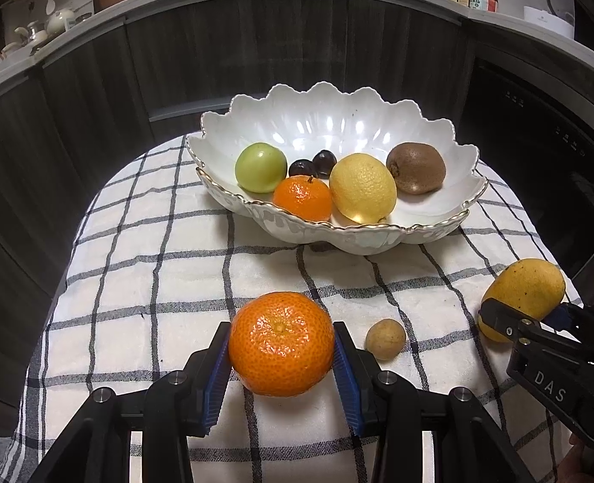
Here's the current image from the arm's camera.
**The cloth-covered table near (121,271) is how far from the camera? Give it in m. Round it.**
0.19 m

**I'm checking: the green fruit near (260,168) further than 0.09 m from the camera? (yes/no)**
yes

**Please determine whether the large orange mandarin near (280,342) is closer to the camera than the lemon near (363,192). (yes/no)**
yes

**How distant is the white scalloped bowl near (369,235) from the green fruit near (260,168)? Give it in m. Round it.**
0.12 m

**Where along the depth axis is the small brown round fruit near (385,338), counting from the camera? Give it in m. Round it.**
0.14 m

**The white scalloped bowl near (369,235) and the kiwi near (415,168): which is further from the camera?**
the kiwi

